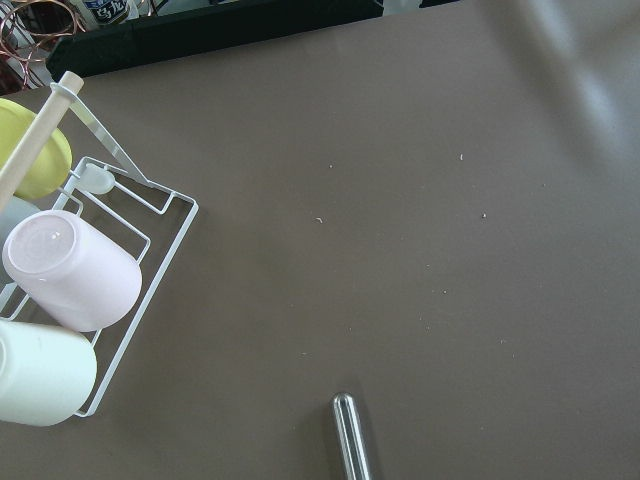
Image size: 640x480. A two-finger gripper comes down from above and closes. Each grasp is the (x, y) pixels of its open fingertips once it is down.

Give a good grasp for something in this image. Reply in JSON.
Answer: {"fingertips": [[76, 221], [130, 162]]}

